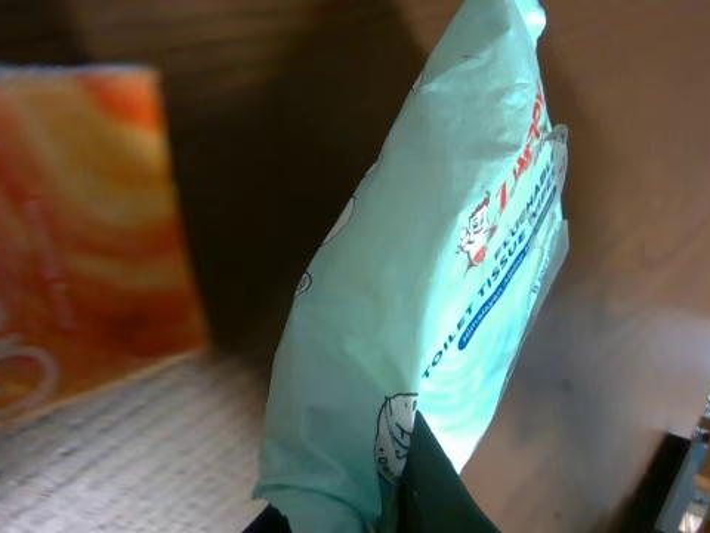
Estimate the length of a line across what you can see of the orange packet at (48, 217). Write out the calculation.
Real span ≈ 5.0 cm
Endpoints: (48, 68), (48, 407)
Apparent span = 407 - 68 = 339 px
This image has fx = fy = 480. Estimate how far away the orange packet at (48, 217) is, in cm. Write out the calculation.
Depth = focal length · real span / apparent span = 480 · 5.0 / 339 = 7.1 cm
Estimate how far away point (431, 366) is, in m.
0.090
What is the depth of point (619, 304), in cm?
31.5
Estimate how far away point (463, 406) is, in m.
0.105
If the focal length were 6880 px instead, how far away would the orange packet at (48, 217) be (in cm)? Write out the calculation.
Depth = focal length · real span / apparent span = 6880 · 5.0 / 339 = 101.5 cm
